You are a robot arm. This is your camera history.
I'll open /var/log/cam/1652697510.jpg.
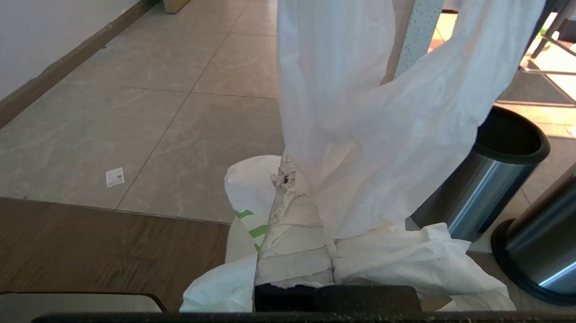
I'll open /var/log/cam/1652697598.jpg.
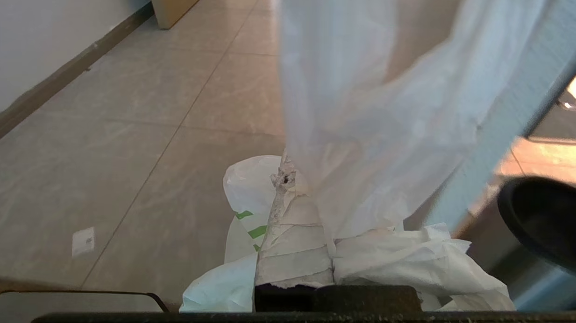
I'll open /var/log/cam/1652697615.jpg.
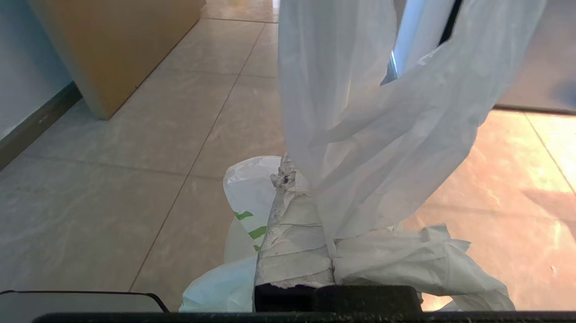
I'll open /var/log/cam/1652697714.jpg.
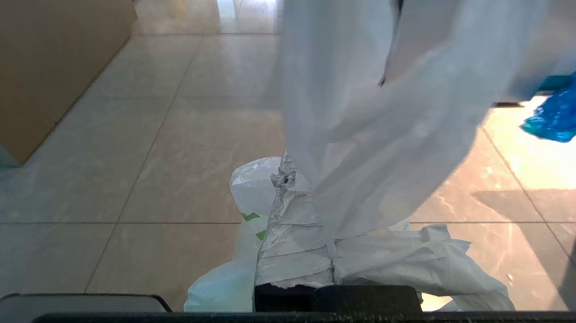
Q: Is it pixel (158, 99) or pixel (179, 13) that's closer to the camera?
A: pixel (158, 99)
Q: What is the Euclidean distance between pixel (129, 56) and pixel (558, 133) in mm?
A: 1897
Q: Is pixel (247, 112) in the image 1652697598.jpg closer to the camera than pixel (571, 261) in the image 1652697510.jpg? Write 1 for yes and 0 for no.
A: 0
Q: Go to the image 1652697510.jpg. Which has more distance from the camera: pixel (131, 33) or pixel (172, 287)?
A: pixel (131, 33)
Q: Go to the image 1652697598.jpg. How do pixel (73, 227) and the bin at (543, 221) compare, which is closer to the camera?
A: bin at (543, 221)
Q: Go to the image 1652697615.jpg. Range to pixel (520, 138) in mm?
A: 1106
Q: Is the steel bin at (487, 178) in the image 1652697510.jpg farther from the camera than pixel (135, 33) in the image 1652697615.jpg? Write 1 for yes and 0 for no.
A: 0
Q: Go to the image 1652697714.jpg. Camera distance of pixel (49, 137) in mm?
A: 1112
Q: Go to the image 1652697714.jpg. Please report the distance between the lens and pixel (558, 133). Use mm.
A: 1096
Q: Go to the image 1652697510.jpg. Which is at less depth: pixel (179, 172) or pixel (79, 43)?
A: pixel (179, 172)
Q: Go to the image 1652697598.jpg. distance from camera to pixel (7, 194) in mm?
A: 915
